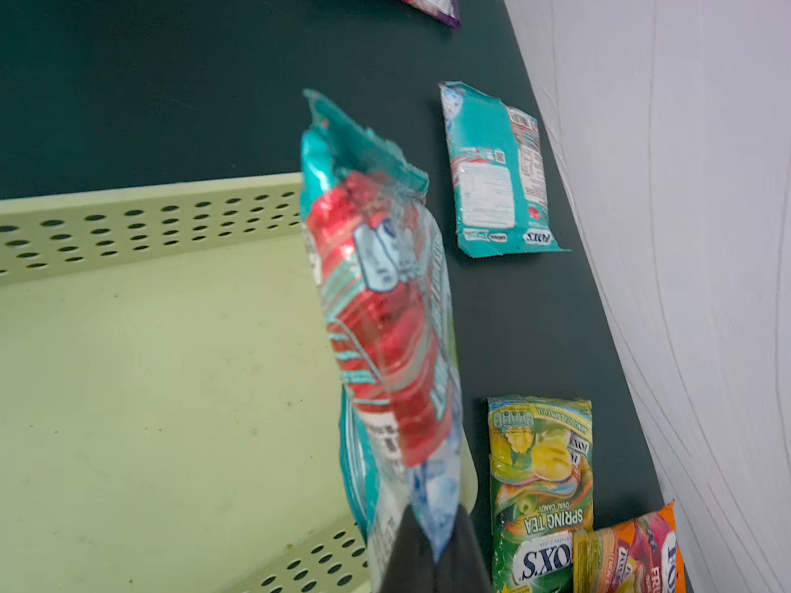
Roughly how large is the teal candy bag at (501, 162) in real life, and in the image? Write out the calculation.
Physical span ≈ 16.0 cm
Opposite edges: (494, 98), (512, 253)
Span in pixels = √((512 − 494)² + (253 − 98)²) = 156 px
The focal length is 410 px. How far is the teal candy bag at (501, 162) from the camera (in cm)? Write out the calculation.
Distance from the camera = focal length × physical span ÷ span in pixels = 410 × 16.0 ÷ 156 = 42.1 cm
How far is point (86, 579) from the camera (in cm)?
21.5
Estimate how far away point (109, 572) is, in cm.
22.0
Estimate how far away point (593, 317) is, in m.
0.501
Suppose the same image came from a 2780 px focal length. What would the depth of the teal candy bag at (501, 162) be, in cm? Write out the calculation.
Distance from the camera = focal length × physical span ÷ span in pixels = 2780 × 16.0 ÷ 156 = 285.1 cm
